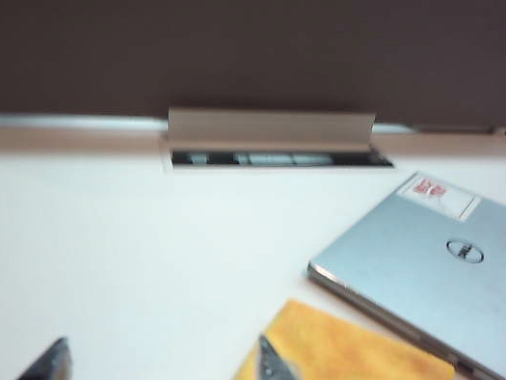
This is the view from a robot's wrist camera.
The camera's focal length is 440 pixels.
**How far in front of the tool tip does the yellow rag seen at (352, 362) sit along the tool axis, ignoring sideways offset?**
0.181 metres more.

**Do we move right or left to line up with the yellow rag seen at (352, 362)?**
Right for the yellow rag seen at (352, 362).

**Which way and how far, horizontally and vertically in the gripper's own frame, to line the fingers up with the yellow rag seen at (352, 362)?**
Move the gripper 0.128 metres right and 0.229 metres down.

